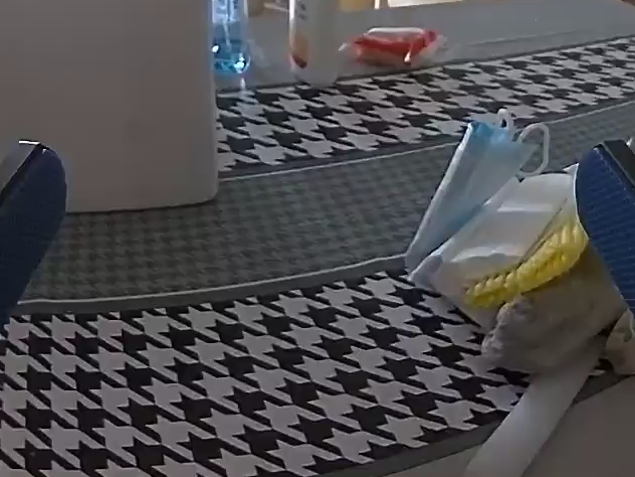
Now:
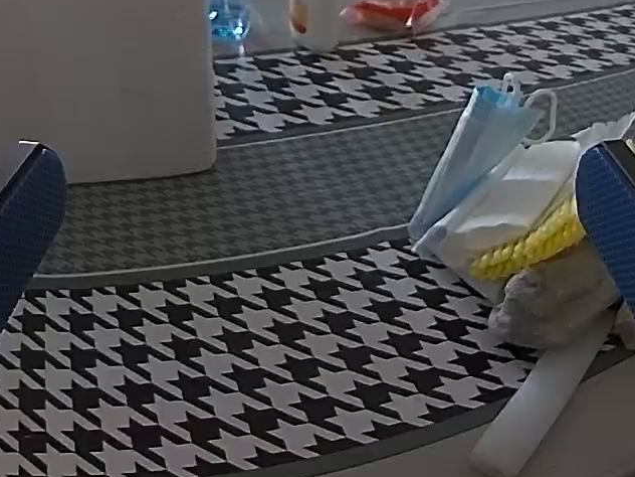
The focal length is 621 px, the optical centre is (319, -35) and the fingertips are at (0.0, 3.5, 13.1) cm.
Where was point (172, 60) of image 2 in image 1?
[175, 93]
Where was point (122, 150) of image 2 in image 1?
[126, 180]
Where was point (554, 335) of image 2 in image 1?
[545, 360]
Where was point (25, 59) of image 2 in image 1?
[30, 90]
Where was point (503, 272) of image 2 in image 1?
[496, 300]
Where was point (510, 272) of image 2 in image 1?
[503, 300]
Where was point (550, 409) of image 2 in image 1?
[541, 432]
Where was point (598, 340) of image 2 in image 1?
[588, 365]
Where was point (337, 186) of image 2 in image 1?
[335, 217]
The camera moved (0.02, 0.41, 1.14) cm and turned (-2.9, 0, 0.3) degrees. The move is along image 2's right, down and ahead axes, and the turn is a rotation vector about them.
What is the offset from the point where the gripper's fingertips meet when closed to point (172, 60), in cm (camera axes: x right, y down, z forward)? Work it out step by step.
Same point in image 1: (175, 93)
Lens distortion: small
With the camera's turn undone = (175, 93) rotated by (2.9, 0, -0.3) degrees = (177, 61)
Parallax in x = 177 - 172 = 5 px, too small to triangulate
Depth by eye ~ 33.0 cm
Right of the camera ~ -8.0 cm
Down from the camera ~ 5.2 cm
From the fingertips = (right, down, depth) - fingertips = (-8.0, 5.2, 33.0) - (0.0, 3.5, 13.1) = (-8.0, 1.7, 19.9) cm
Is that point where the fingertips would close? no
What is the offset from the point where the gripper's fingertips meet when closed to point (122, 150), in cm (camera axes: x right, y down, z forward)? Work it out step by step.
Same point in image 1: (126, 180)
Lens distortion: too large to triangulate
Depth by eye ~ 33.7 cm
Right of the camera ~ -11.5 cm
Down from the camera ~ 10.7 cm
From the fingertips = (right, down, depth) - fingertips = (-11.5, 10.7, 33.7) - (0.0, 3.5, 13.1) = (-11.5, 7.2, 20.6) cm
Is that point where the fingertips would close? no
